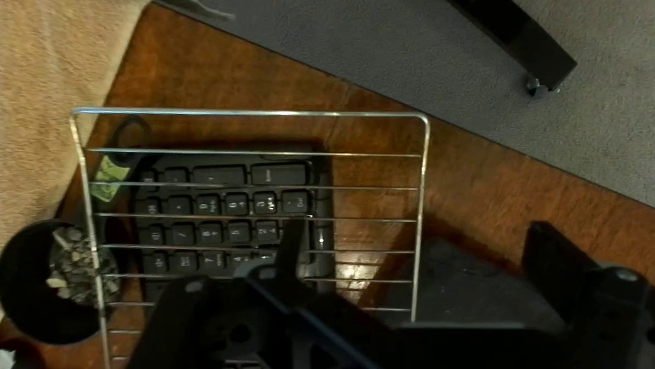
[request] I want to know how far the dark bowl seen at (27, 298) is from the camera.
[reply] Roughly 28.8cm from the viewpoint.
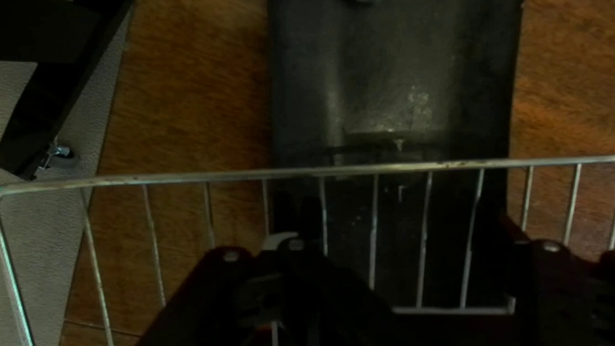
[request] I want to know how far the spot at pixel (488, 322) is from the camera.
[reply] Roughly 9.3cm from the viewpoint.
